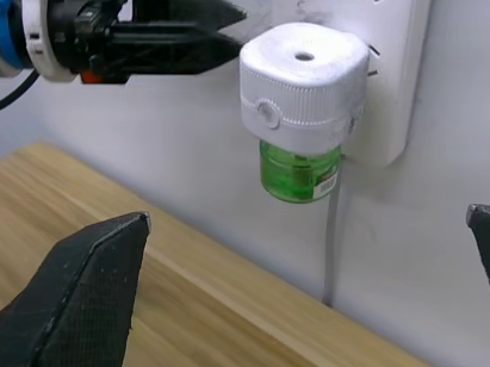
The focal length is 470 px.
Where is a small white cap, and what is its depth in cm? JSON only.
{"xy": [303, 69], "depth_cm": 20.2}
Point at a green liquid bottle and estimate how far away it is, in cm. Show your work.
Location: (298, 179)
Opposite edges: (261, 170), (336, 176)
Apparent span = √((336 − 261)² + (176 − 170)²) = 75 px
Actual span ≈ 3.9 cm
Distance = focal length × actual span / apparent span = 470 × 3.9 / 75 = 24.4 cm
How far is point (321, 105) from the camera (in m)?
0.203
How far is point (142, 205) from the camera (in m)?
0.536
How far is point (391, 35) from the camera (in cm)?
23.3
